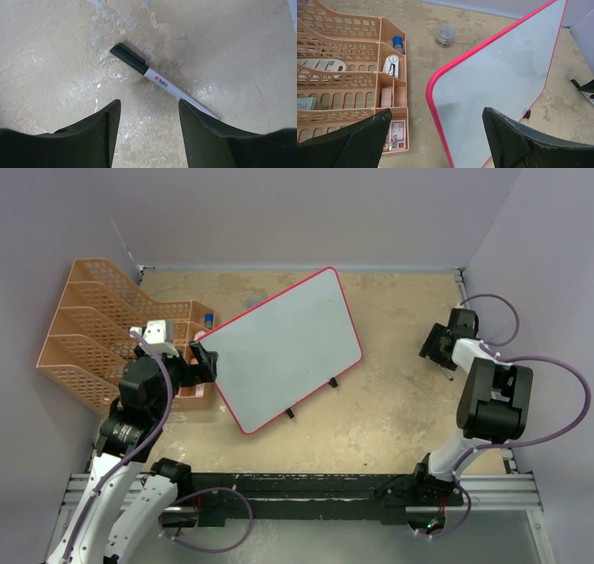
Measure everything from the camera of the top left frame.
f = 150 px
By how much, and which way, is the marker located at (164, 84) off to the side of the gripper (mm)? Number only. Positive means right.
16

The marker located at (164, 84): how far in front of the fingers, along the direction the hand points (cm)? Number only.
2.2

